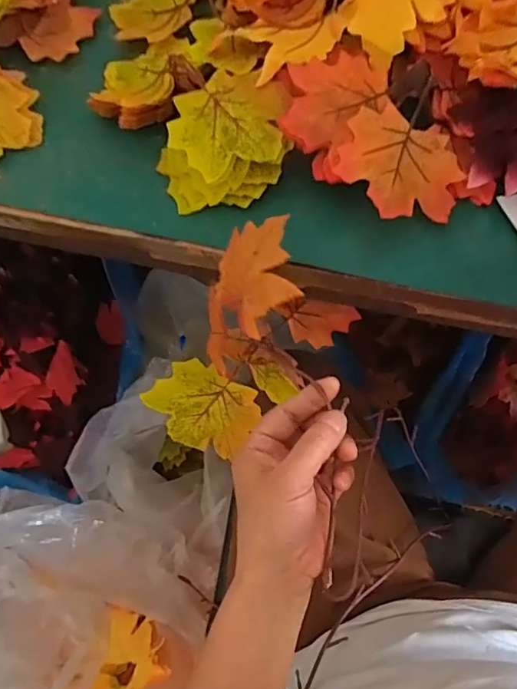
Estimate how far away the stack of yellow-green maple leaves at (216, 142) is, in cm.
38.4
